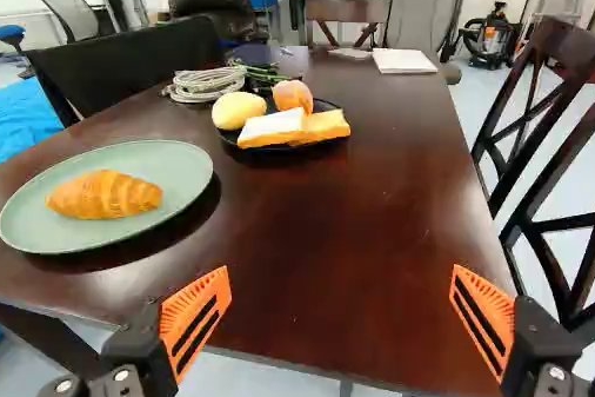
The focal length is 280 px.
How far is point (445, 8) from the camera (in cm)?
167.4
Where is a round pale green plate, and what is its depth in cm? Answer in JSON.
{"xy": [189, 159], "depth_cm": 42.5}
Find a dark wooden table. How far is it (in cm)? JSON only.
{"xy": [316, 226], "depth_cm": 33.8}
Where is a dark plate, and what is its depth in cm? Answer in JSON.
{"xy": [263, 152], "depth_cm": 47.0}
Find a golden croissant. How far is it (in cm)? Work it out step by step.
Position in the image: (106, 193)
Opposite edges: (48, 194), (161, 194)
Size in pixels = 161 - 48 = 113 px
Real size ≈ 13.6 cm
Depth = focal length × real size / size in pixels = 280 × 13.6 / 113 = 33.7 cm
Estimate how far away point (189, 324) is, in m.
0.134
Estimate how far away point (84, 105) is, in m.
0.592
